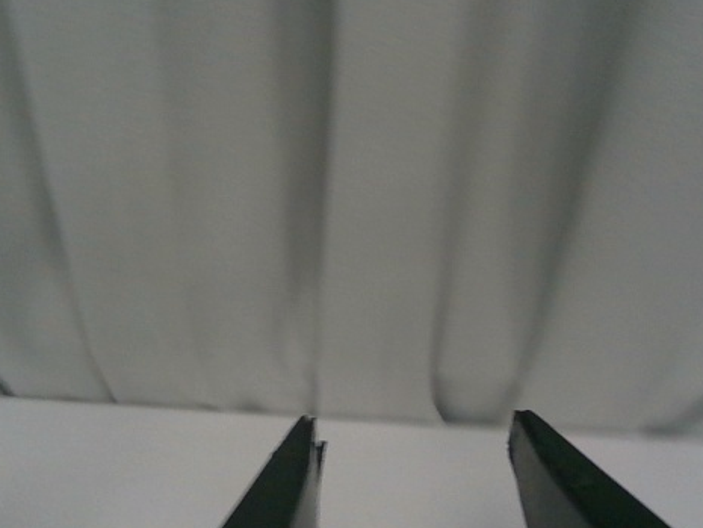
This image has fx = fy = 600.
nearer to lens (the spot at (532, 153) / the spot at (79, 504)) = spot at (532, 153)
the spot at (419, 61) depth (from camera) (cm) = 25.6
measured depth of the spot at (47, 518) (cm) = 34.7
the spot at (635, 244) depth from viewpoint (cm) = 30.8
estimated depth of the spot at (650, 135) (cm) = 27.4
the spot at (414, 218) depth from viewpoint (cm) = 30.2
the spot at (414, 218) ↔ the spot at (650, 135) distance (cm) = 11.2
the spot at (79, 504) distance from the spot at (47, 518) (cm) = 1.8
